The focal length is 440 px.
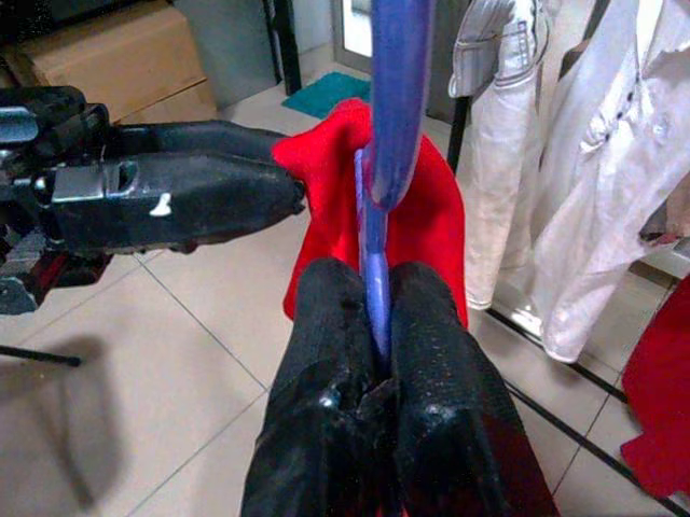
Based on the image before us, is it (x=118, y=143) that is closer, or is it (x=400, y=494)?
(x=400, y=494)

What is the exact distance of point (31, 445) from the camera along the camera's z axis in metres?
0.930

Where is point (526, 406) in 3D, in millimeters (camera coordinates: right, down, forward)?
(375, 321, 901)

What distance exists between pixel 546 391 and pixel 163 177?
98.3 centimetres

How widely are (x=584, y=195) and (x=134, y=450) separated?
0.955 meters

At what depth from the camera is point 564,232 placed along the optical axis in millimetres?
644

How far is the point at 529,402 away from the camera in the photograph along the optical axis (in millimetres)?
898

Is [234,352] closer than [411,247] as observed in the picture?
No

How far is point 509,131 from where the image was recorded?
49.8 cm

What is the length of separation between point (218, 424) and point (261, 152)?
89.3 centimetres

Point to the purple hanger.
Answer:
[392,97]

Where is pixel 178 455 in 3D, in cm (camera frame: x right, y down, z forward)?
(-33.8, 41.1, 87.9)

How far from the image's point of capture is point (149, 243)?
12.6 cm

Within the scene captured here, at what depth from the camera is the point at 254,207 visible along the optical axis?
0.413ft

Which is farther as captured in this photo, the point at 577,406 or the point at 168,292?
the point at 168,292

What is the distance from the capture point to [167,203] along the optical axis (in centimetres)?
11.8

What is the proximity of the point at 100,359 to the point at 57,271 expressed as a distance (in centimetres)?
108.2

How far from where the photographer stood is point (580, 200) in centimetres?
60.7
